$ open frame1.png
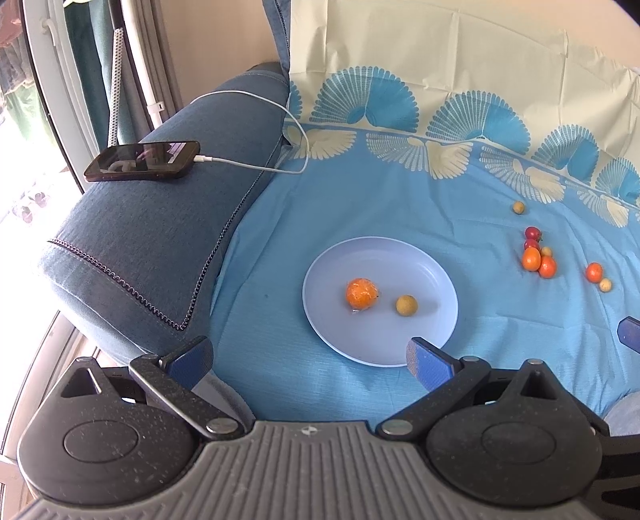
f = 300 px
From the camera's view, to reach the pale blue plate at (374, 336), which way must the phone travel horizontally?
Right.
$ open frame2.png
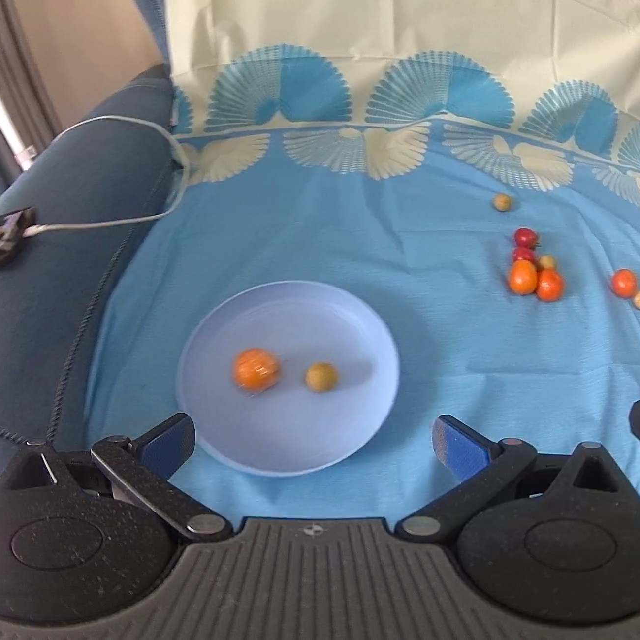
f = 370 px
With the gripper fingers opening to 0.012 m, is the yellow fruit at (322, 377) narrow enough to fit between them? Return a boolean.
False
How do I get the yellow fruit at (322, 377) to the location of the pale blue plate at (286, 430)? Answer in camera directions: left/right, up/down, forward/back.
Left 0.030 m, down 0.045 m, back 0.009 m.
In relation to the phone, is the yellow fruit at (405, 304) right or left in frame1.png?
Right.
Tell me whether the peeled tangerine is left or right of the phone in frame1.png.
Right.
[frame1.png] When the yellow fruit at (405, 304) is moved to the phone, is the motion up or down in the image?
Up.
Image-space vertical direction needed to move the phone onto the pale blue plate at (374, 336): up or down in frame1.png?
Down.
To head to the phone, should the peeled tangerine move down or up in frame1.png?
Up.
